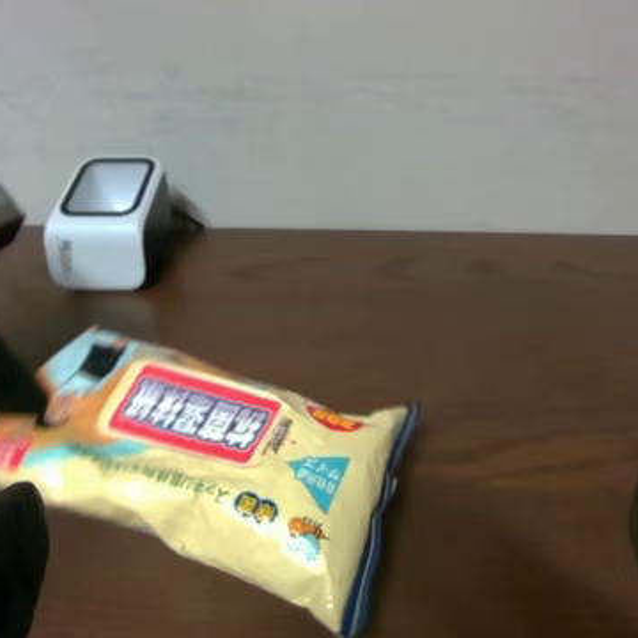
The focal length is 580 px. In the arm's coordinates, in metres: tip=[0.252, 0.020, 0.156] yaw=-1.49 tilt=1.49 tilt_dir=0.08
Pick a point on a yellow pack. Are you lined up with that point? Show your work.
Yellow pack: at (181, 451)
Where the gripper would land if lowered vertically: below the picture
Gap right in the picture: about -0.071 m
Gap up in the picture: about 0.142 m
Picture right, in the arm's axes = (cos(yaw), sin(yaw)) = (cos(-1.49), sin(-1.49)) = (0.081, -0.997)
Picture up, in the arm's axes = (-sin(yaw), cos(yaw)) = (0.997, 0.081)
Move = gap right * picture right + gap up * picture up = -0.071 * (0.081, -0.997) + 0.142 * (0.997, 0.081) = (0.136, 0.082) m
New position = tip + move = (0.252, 0.020) + (0.136, 0.082) = (0.388, 0.102) m
Distance to move = sqrt(0.136^2 + 0.082^2) = 0.159 m
Lined up (within 0.02 m)? 0.159 >= 0.02, so no
